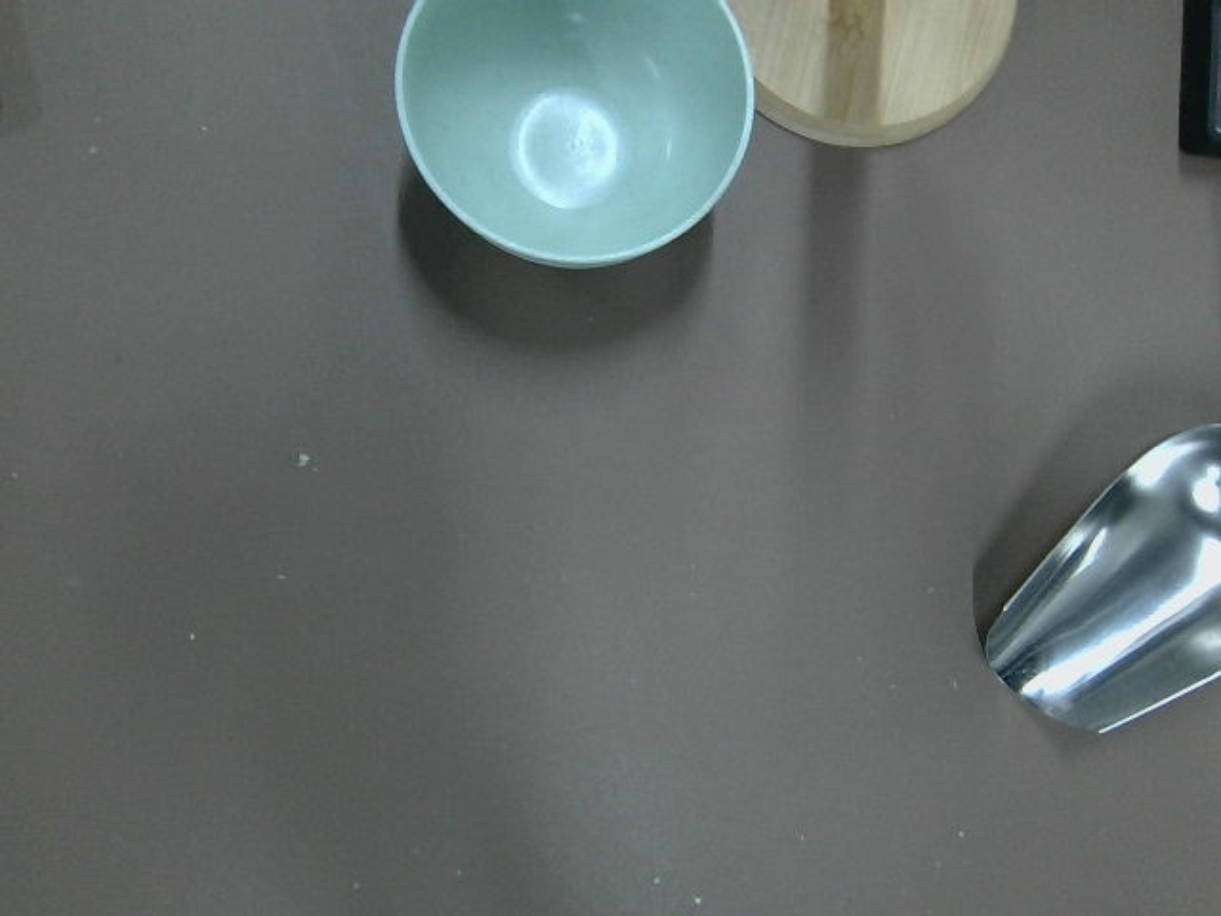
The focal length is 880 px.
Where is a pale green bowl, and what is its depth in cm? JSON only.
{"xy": [579, 128], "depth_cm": 37.7}
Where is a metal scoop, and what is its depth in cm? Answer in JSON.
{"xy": [1109, 634], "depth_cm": 37.8}
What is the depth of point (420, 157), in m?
0.321
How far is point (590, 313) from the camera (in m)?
0.382
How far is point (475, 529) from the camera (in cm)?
37.2
